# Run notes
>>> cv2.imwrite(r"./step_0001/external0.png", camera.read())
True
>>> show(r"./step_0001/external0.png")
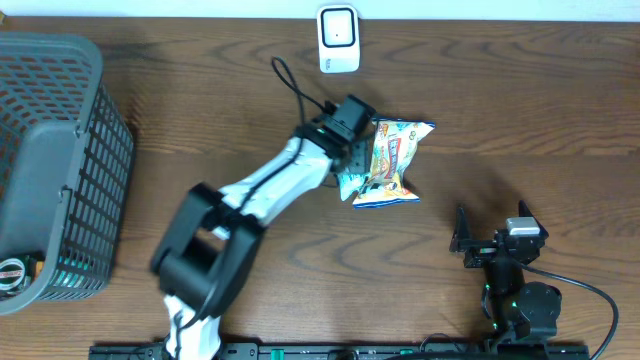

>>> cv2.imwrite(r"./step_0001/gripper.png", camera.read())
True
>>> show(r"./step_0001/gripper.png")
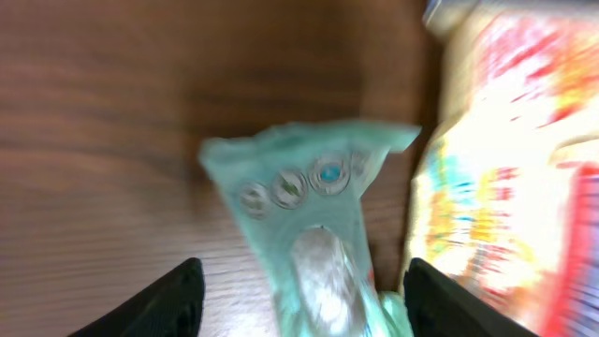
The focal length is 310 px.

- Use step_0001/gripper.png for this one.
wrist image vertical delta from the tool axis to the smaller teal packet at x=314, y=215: 0.009 meters up
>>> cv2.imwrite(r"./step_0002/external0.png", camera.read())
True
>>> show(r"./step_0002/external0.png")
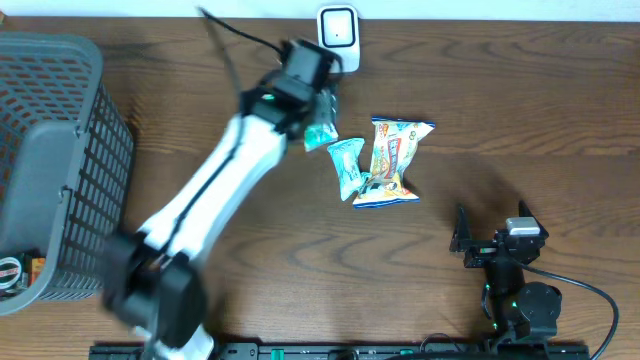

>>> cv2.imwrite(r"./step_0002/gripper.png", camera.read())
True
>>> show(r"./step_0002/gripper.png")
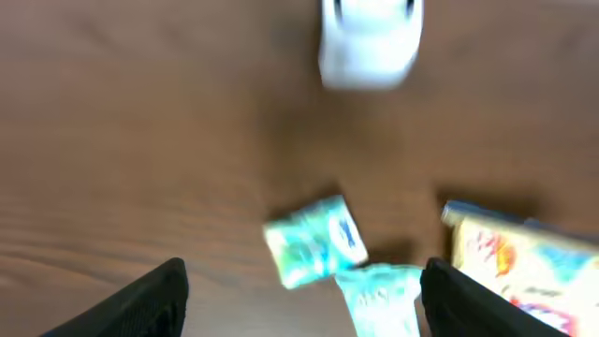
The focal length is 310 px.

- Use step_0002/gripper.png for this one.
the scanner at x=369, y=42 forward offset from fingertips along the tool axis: 0.208 meters
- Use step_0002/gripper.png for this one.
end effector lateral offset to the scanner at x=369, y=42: 0.057 meters to the right
